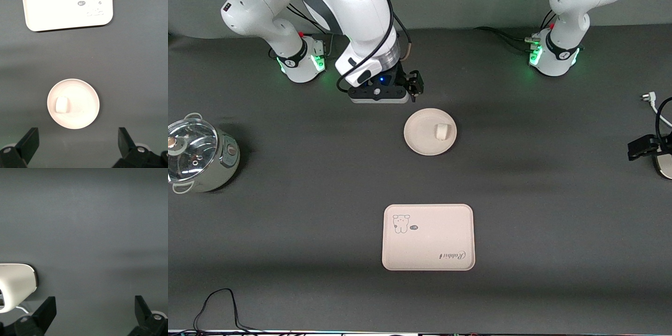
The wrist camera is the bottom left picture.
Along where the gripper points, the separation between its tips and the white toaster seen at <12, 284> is 273 mm.
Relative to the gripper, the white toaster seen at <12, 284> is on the left.
